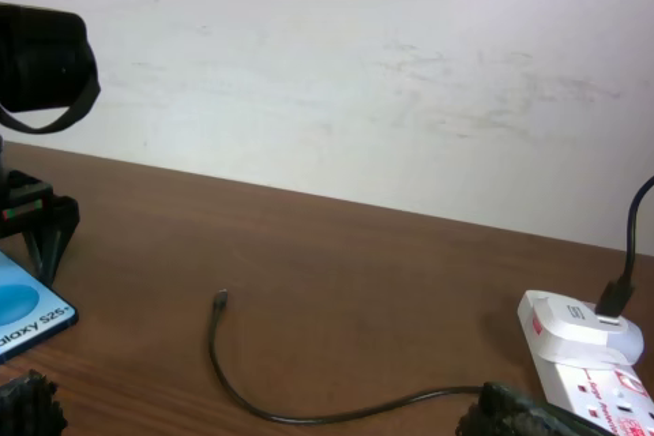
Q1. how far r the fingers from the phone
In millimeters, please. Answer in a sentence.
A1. Distance is 339 mm.

